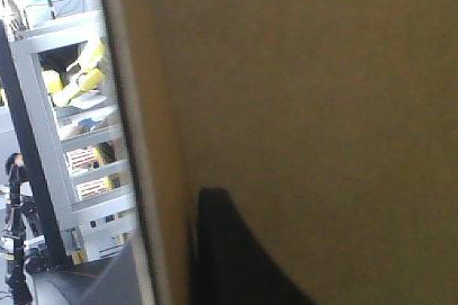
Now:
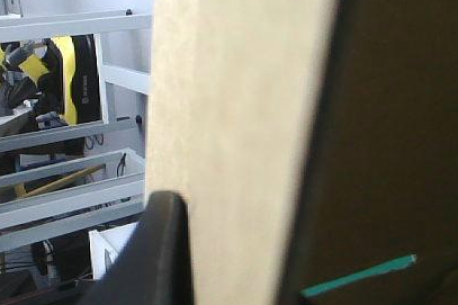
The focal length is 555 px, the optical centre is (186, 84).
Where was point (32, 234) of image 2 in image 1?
hidden
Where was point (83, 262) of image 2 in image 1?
hidden
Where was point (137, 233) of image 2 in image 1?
on the gripper
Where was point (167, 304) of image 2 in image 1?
on the gripper
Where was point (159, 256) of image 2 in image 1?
on the gripper
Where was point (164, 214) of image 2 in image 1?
on the gripper
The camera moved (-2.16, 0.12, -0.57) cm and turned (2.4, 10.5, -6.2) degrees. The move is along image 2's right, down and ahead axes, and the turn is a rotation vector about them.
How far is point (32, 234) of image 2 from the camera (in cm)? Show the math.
Match in image 1: hidden, so can't triangulate
Depth by eye ≈ 200.9 cm
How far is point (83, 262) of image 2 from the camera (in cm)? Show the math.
Match in image 1: hidden, so can't triangulate
Depth by eye ≈ 214.1 cm
